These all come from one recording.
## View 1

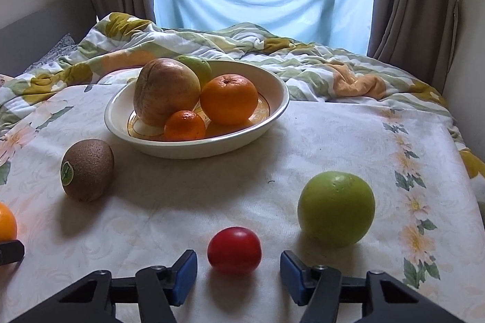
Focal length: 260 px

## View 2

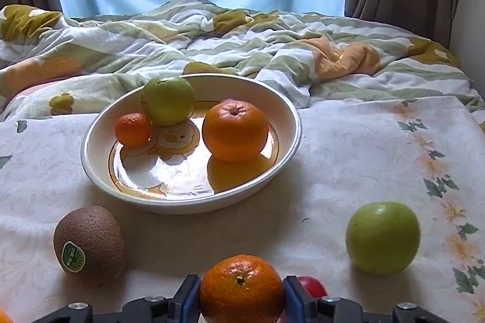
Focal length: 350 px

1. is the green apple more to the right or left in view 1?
right
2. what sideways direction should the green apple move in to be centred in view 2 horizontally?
right
